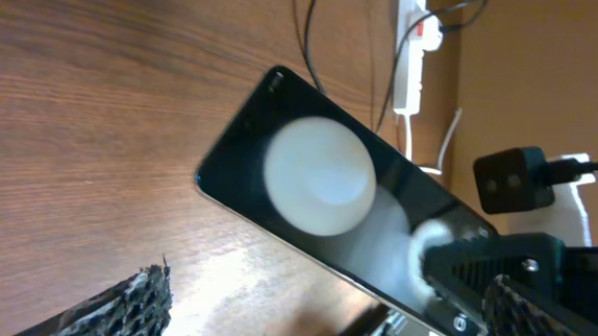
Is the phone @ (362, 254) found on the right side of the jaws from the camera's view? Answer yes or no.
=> Yes
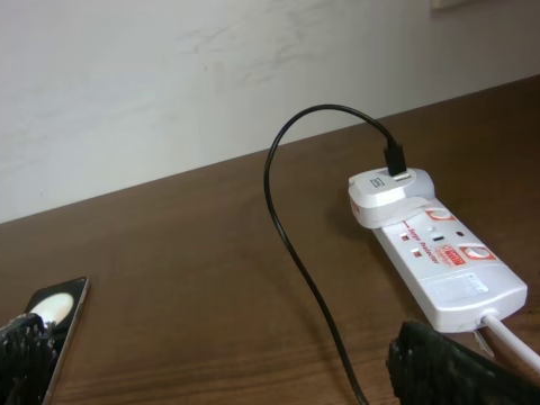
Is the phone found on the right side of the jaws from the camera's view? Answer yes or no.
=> No
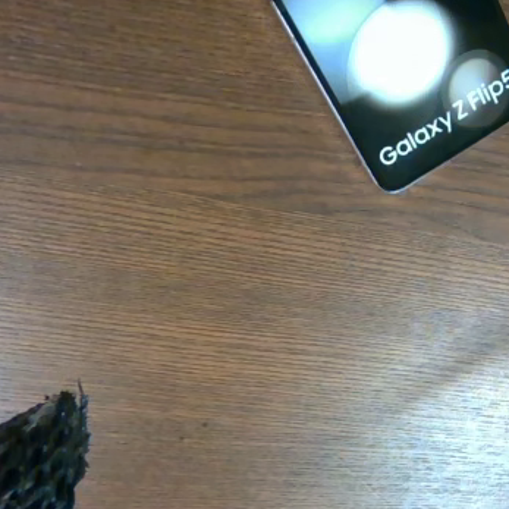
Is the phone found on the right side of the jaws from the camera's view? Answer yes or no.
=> Yes
